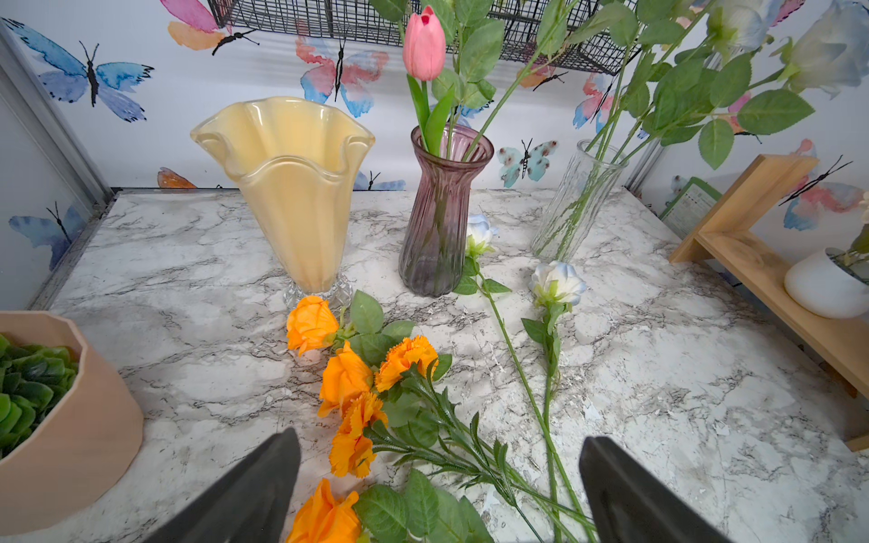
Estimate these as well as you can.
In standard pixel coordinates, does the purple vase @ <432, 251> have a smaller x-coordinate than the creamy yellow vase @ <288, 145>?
No.
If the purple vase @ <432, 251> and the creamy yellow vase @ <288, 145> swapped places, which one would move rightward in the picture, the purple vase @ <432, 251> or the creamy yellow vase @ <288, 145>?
The creamy yellow vase.
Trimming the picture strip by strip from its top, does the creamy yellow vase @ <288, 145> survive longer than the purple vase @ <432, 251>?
No.
